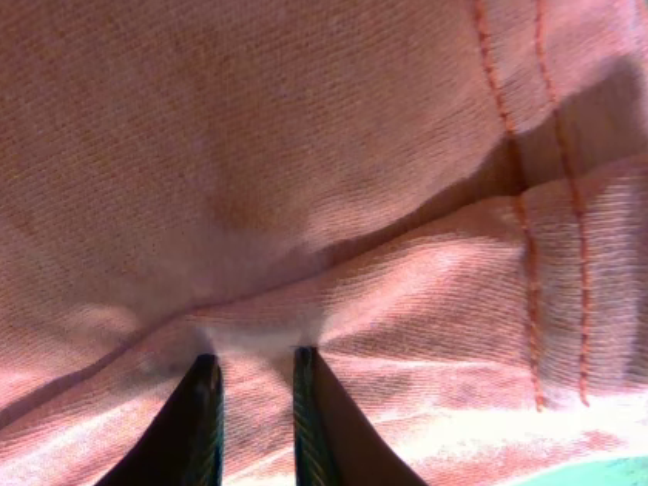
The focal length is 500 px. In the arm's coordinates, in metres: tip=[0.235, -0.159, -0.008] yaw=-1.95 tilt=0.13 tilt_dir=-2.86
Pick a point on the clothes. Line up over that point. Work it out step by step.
Clothes: at (151, 133)
Going straight down, the gripper lands at: (253, 391)
Offset right in the picture ≈ -0.014 m
Offset up in the picture ≈ 0.052 m
Picture right, in the arm's axes = (cos(yaw), sin(yaw)) = (cos(-1.95), sin(-1.95)) = (-0.370, -0.929)
Picture up, in the arm's axes = (-sin(yaw), cos(yaw)) = (0.929, -0.370)
Move = offset right · picture right + offset up · picture up = -0.014 · (-0.370, -0.929) + 0.052 · (0.929, -0.370) = (0.053, -0.006) m
Goal = tip + move = (0.235, -0.159) + (0.053, -0.006) = (0.288, -0.165) m
Distance to move = √(0.053² + (-0.006)²) = 0.053 m
Lined up before moving (within 0.02 m)? 0.053 ≥ 0.02, so no
